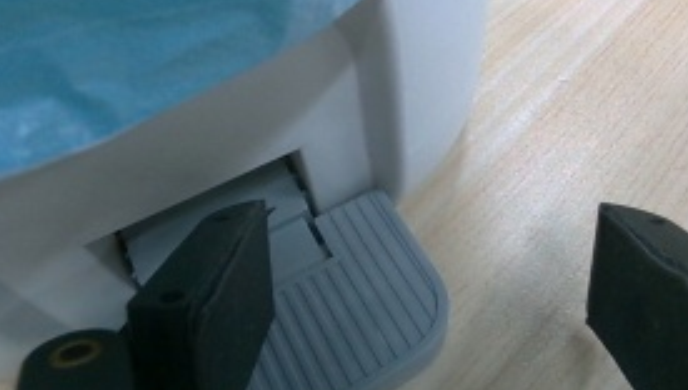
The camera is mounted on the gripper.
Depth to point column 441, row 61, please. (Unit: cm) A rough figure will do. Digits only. 10
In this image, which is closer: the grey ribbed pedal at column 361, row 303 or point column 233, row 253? point column 233, row 253
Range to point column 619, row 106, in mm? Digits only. 143
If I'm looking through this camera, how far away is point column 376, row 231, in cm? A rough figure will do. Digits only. 12
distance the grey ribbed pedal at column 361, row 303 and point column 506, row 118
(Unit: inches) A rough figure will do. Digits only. 3
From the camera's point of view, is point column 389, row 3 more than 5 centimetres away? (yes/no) Yes.
